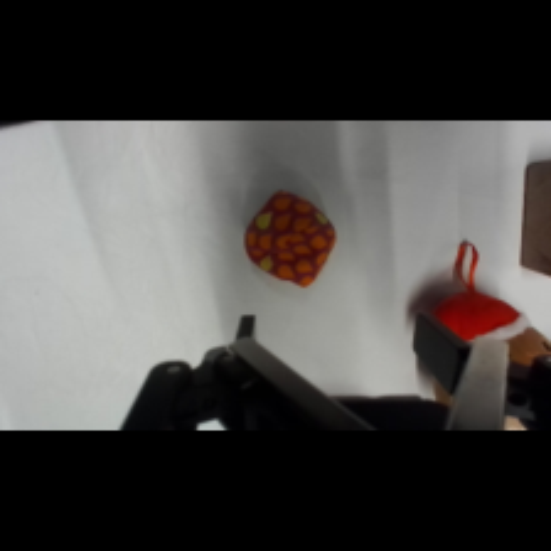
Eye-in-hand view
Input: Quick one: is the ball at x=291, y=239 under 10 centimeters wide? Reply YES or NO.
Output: YES.
